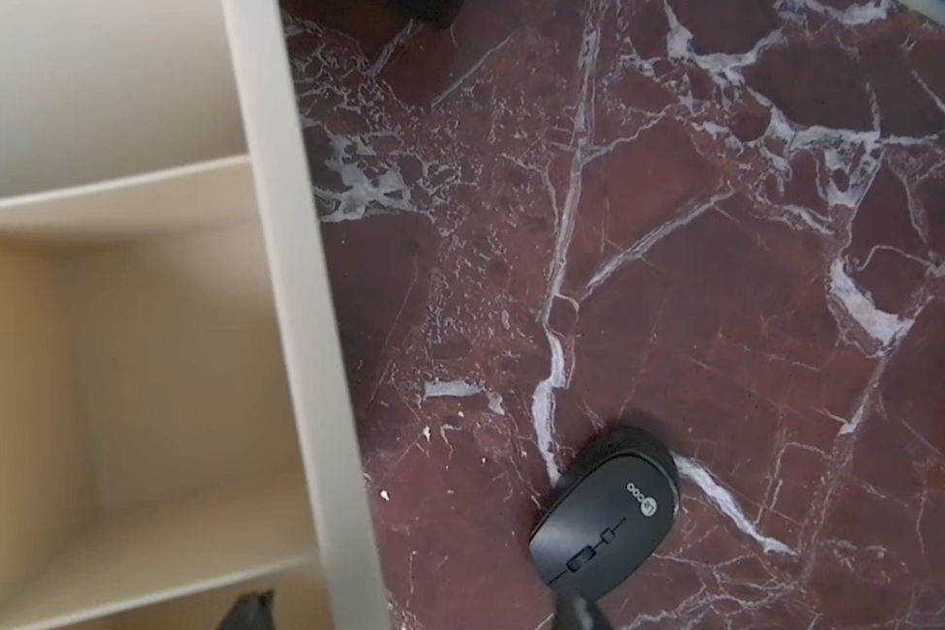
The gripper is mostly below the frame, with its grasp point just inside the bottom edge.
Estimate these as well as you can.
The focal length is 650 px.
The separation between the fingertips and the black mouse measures 30 centimeters.
